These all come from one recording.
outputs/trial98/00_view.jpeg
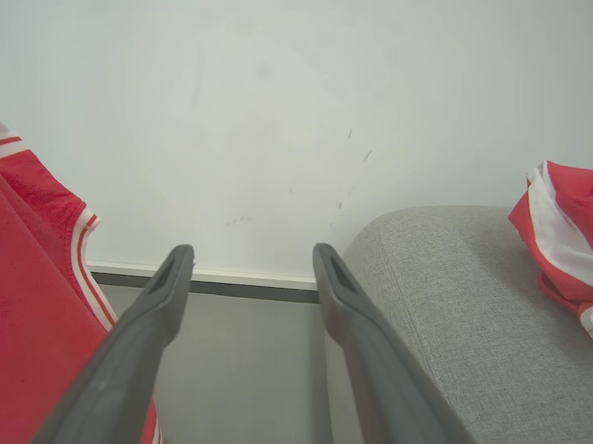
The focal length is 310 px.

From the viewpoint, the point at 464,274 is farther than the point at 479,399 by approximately 3 inches.
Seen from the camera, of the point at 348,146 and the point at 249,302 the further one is the point at 249,302.
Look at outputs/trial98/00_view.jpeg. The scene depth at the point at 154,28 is 17 inches.
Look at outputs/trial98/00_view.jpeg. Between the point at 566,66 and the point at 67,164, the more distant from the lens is the point at 67,164.
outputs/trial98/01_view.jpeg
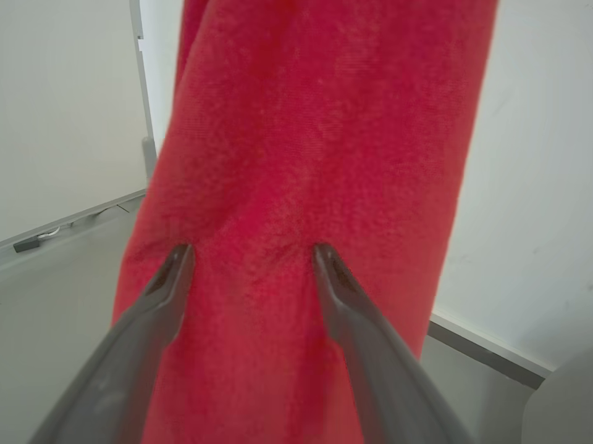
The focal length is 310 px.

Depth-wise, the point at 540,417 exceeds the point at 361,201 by 11 inches.
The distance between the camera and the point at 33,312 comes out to 24 inches.
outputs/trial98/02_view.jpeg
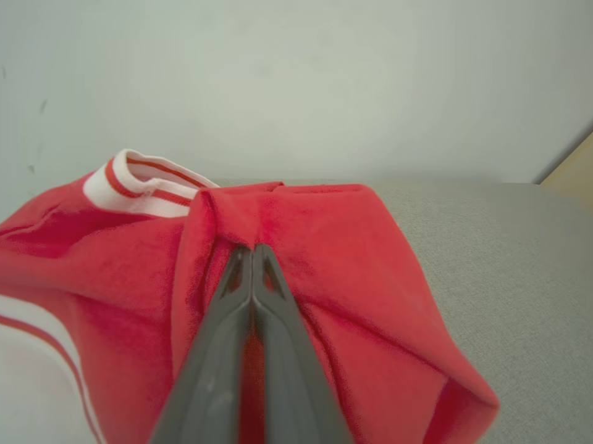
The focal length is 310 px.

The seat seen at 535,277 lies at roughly 13 inches from the camera.
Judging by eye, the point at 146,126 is 15 inches from the camera.
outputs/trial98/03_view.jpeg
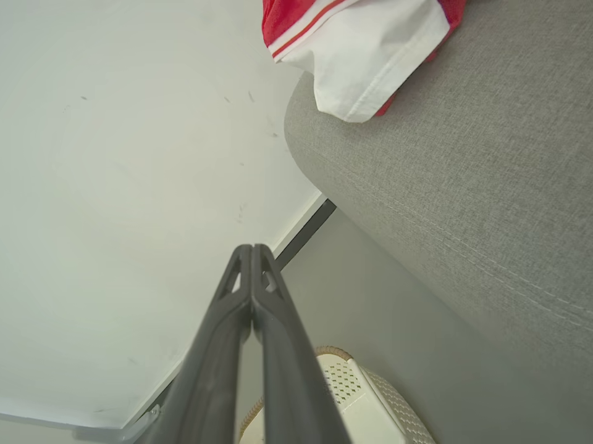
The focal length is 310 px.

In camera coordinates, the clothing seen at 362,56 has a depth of 9 inches.
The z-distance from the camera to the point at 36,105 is 19 inches.
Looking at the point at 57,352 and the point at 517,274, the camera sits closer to the point at 517,274.
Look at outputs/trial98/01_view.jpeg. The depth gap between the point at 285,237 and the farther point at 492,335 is 19 inches.
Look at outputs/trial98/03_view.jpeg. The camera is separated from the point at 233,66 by 22 inches.
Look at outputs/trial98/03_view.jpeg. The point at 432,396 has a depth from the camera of 18 inches.
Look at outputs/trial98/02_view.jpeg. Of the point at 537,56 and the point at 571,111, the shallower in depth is the point at 537,56.
